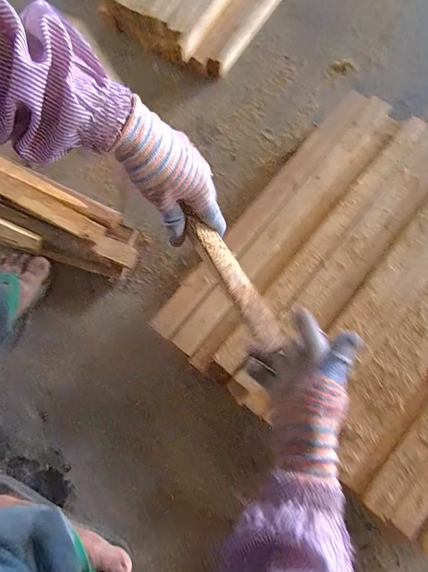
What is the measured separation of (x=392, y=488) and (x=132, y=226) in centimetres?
54.3

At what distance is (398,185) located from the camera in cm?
53.1

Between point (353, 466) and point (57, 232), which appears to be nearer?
point (353, 466)

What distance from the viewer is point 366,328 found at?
48.3 cm

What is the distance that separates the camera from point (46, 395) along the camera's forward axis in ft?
1.787

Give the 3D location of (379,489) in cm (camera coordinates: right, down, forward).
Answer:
(22.6, 27.6, 45.3)

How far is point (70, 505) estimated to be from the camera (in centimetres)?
50.7

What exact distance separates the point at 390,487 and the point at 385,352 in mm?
180

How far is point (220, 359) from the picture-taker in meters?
0.477

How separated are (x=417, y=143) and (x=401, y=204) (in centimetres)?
11.6

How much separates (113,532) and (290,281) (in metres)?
0.458

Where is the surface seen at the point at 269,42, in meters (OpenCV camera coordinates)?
(0.108, -0.477, 0.654)

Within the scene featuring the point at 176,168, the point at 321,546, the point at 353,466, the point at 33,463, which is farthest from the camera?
the point at 33,463

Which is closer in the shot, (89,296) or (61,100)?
(61,100)

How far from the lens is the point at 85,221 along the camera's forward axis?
532 mm

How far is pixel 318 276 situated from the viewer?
500 millimetres

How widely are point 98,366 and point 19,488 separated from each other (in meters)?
0.206

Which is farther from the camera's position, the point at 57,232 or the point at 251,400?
the point at 57,232

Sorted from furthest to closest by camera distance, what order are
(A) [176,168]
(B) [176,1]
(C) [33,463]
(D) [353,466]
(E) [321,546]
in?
(B) [176,1] → (C) [33,463] → (D) [353,466] → (A) [176,168] → (E) [321,546]

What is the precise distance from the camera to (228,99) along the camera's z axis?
2.053ft

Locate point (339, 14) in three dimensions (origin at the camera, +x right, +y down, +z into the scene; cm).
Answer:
(25.6, -55.1, 67.8)

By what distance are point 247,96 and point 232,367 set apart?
497 mm

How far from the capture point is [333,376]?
0.954 feet
